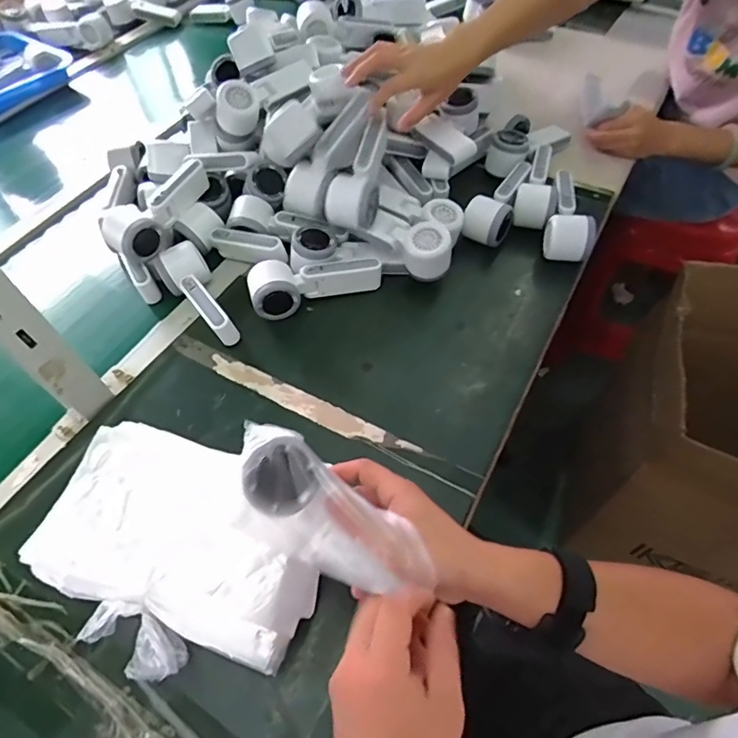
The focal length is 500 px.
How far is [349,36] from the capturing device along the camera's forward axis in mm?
835

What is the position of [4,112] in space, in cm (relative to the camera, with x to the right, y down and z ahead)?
(-71.8, -50.6, 99.0)

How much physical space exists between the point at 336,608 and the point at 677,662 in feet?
0.872

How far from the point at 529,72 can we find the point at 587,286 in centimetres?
48.2

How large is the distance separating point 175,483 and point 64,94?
104.2cm

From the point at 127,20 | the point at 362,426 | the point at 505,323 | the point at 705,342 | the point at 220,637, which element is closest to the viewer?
the point at 220,637

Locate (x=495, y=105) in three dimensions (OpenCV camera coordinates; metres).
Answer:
(0.201, -0.418, 0.796)

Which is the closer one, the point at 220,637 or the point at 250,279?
the point at 220,637

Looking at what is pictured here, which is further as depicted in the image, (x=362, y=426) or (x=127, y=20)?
(x=127, y=20)

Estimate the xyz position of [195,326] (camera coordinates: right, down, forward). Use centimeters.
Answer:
(-22.0, -5.4, 63.4)

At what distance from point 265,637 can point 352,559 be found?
0.112 m

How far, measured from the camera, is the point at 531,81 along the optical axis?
980 millimetres

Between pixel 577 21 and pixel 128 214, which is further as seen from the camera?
pixel 577 21

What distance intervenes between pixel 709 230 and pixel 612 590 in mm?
952

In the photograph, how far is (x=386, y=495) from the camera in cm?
38.9

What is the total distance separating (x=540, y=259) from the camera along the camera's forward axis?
2.297 ft

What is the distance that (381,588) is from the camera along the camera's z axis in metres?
0.361

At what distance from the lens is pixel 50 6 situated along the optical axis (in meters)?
1.162

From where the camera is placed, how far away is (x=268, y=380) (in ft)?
1.927

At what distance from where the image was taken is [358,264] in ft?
2.089

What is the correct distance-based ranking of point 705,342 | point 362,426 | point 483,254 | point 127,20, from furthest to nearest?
point 127,20, point 705,342, point 483,254, point 362,426

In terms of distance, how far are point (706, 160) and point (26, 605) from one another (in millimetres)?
1109

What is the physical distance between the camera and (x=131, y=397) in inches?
22.28
